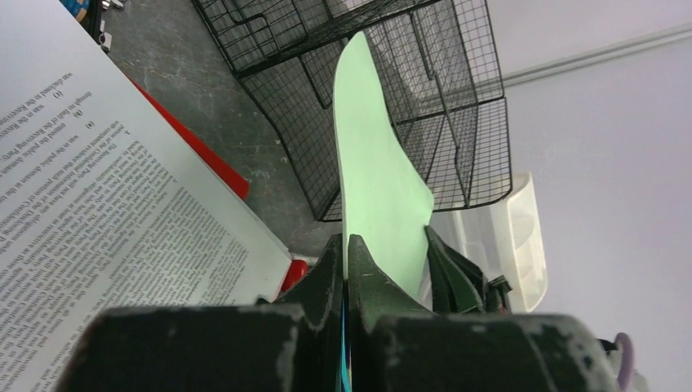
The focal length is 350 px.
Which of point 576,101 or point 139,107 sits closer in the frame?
point 139,107

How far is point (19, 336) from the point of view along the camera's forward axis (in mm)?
187

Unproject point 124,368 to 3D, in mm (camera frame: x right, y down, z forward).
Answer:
(-20, 15, 31)

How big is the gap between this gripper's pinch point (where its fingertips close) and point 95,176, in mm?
175

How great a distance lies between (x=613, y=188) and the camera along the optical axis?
80.1 cm

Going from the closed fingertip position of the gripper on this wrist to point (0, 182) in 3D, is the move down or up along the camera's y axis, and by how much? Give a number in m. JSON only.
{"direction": "up", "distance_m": 0.026}

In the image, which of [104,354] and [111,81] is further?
[111,81]

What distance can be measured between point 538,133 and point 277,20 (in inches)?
28.67

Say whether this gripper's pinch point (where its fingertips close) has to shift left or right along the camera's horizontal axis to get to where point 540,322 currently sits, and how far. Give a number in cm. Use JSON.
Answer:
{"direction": "right", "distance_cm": 2.0}

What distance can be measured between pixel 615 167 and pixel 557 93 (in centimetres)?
23.2

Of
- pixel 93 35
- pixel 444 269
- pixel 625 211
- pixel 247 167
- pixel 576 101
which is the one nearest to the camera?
pixel 93 35

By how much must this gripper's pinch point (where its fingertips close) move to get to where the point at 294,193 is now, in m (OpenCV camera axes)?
(-0.073, -0.023, 0.317)

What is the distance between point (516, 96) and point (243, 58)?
79.5 cm

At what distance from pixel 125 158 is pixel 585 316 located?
3.006 ft

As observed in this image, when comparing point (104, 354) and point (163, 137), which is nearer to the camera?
point (104, 354)

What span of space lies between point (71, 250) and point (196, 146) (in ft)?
0.377

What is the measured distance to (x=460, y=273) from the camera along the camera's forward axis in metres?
0.341

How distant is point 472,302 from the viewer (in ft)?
1.025

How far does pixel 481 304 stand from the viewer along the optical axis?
314 mm

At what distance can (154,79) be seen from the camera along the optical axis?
1.021 feet

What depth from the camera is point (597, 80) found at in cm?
86.0

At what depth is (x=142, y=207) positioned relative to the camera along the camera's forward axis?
24.4 cm

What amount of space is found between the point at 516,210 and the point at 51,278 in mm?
692

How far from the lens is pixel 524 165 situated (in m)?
0.908

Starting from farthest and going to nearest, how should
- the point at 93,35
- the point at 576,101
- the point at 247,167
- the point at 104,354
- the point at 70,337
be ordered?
the point at 576,101
the point at 247,167
the point at 93,35
the point at 70,337
the point at 104,354

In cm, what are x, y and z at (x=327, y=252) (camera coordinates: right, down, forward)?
(-0.8, 1.8, 11.7)

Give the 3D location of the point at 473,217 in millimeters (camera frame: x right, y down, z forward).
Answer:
(222, 37, 641)
